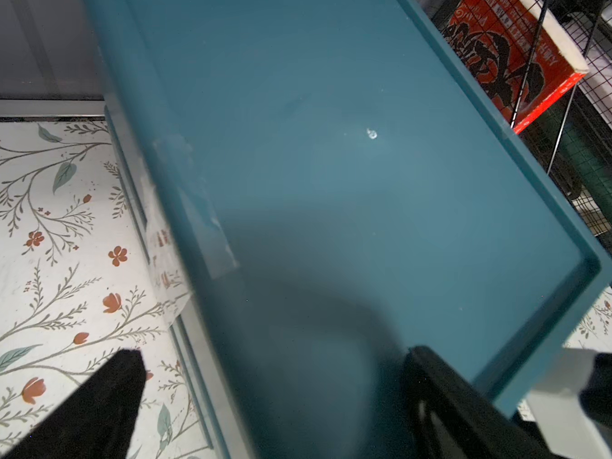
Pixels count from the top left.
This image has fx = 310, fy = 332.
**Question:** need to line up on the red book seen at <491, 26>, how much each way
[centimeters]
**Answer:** Right 22.6cm, up 8.7cm.

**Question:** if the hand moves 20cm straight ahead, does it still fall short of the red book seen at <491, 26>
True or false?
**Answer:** True.

